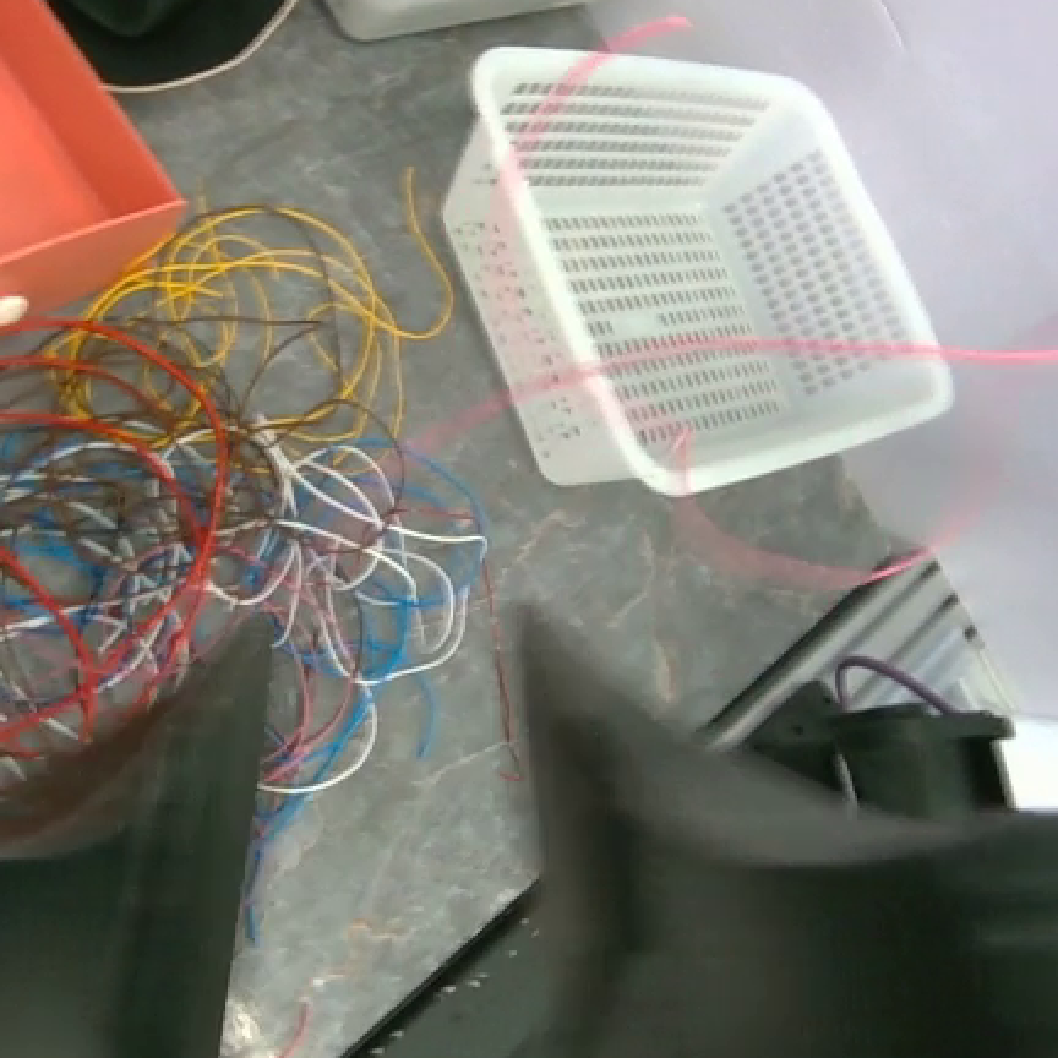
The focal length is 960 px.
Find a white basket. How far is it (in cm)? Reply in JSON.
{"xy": [677, 206], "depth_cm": 73.0}
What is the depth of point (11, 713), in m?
0.384
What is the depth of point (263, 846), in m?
0.115
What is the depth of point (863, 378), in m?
0.693
